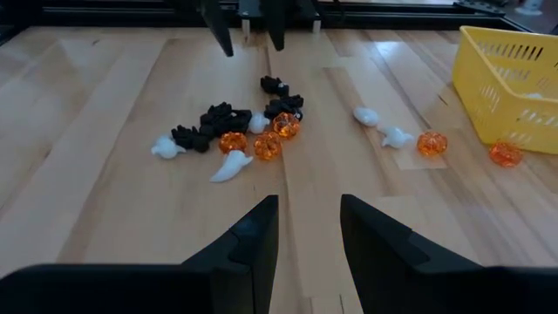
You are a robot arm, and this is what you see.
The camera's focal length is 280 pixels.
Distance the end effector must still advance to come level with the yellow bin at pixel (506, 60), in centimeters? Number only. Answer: 24.3
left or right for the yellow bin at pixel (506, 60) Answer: right
